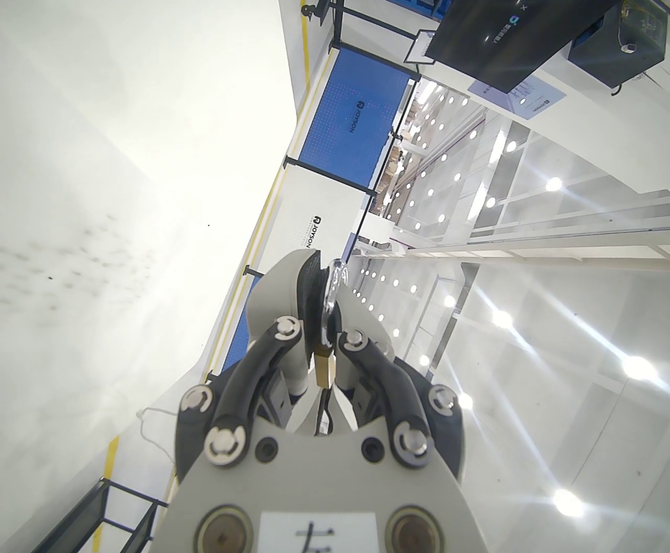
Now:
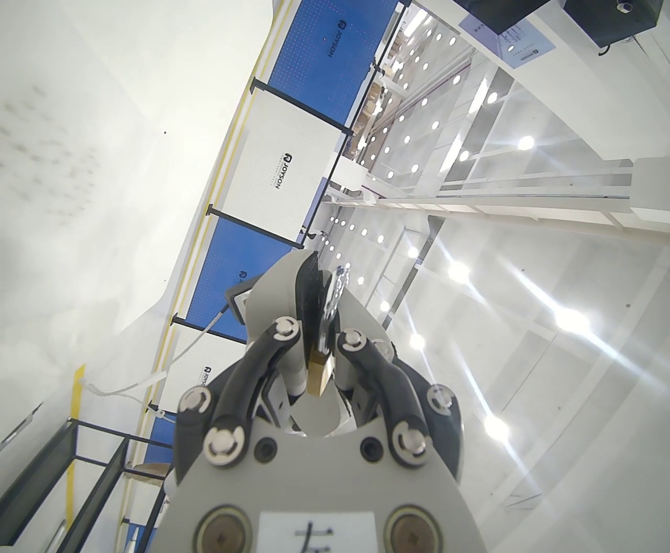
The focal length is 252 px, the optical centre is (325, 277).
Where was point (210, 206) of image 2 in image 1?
[247, 267]
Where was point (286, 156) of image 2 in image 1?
[315, 218]
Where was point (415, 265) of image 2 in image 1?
[453, 315]
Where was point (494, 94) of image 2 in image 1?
[513, 143]
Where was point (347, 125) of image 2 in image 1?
[371, 187]
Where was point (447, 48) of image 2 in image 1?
[460, 109]
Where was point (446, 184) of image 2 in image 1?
[476, 230]
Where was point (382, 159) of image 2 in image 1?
[408, 212]
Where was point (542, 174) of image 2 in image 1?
[576, 213]
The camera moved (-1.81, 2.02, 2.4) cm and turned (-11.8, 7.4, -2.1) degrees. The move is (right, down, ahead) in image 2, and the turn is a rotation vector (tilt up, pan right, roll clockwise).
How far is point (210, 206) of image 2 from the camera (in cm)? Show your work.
Match in image 1: (247, 267)
Lens distortion: small
With the camera's turn undone = (247, 267) rotated by (11.8, -7.4, 2.1) degrees = (208, 208)
Parallax in x = 208 - 210 = -2 px, too small to triangulate
Depth ~ 293.2 cm
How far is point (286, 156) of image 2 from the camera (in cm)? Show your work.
Match in image 1: (315, 218)
Lens distortion: small
With the camera's turn undone = (315, 218) rotated by (11.8, -7.4, 2.1) degrees = (283, 157)
Parallax in x = 283 - 286 = -3 px, too small to triangulate
Depth ~ 283.0 cm
